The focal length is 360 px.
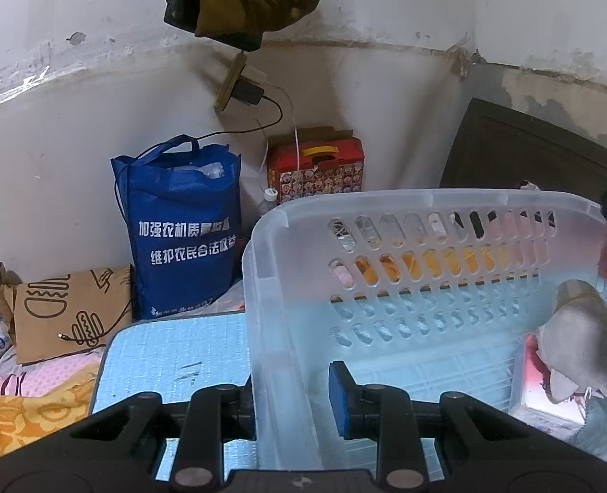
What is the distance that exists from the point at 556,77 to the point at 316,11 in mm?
735

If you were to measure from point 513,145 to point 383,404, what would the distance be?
3.758 feet

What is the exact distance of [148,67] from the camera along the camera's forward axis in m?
0.637

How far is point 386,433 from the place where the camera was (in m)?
0.073

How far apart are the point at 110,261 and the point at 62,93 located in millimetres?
416

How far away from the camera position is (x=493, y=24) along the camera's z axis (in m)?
0.932

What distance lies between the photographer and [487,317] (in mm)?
261

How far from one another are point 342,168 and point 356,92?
22.0 cm

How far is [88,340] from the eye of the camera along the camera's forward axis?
0.657 m

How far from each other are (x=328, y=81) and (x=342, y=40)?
0.405ft

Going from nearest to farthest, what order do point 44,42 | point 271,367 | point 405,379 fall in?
1. point 271,367
2. point 405,379
3. point 44,42

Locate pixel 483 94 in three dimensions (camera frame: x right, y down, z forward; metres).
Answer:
(0.627, -0.555, 1.069)

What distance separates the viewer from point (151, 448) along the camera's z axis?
0.072 m

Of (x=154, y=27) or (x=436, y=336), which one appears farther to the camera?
(x=154, y=27)

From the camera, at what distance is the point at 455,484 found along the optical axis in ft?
0.175

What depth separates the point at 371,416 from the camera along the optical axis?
0.300 feet

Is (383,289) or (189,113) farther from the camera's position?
(189,113)

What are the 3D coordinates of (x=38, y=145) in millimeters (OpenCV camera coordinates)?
(-544, -233, 574)

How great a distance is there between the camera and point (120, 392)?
23.3cm

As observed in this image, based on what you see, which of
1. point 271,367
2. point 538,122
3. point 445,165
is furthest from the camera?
point 445,165

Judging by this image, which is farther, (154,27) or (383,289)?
(154,27)

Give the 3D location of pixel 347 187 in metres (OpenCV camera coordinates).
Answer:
(0.123, -0.167, 0.992)

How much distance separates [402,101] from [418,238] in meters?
0.925
